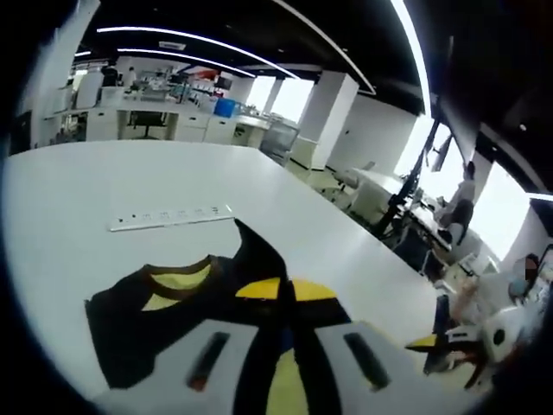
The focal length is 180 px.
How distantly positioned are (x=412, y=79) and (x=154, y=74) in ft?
22.663

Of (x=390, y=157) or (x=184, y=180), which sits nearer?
(x=184, y=180)

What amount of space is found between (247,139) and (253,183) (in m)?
2.844

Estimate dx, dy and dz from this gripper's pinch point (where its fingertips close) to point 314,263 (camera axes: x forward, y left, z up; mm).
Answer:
(265, -73, -83)

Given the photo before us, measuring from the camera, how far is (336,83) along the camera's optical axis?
3592 millimetres

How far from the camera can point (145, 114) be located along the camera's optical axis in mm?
2063

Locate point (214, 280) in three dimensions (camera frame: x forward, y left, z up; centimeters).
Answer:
(25.8, 10.9, -12.3)

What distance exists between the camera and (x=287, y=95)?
554.2cm

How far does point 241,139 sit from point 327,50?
2815 mm

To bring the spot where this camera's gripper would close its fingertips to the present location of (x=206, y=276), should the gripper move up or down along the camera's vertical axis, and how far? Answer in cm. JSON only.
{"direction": "down", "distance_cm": 6.6}

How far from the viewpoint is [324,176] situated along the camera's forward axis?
4275 millimetres

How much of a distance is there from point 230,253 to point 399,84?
470.4cm

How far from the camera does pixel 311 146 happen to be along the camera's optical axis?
3.902m

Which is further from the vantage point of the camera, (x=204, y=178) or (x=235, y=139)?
(x=235, y=139)

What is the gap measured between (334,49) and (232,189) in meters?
4.056

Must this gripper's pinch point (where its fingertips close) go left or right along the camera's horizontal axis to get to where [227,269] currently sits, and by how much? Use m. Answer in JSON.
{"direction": "left", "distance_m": 0.092}

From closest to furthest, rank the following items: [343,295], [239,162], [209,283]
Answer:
[209,283]
[343,295]
[239,162]

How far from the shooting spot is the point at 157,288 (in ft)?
0.643

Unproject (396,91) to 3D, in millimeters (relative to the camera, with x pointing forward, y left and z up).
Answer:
(3264, -2808, 2792)

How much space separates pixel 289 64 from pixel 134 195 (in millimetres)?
6033

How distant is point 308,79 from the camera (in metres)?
5.079

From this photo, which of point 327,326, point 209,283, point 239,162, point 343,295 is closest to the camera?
point 327,326

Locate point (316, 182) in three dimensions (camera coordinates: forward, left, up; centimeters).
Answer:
(363.5, -67.0, 41.4)

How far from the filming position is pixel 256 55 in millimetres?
4076

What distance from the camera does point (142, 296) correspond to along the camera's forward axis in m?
0.172

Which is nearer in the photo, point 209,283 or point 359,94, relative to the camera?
point 209,283

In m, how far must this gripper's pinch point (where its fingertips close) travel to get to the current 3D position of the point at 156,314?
0.196
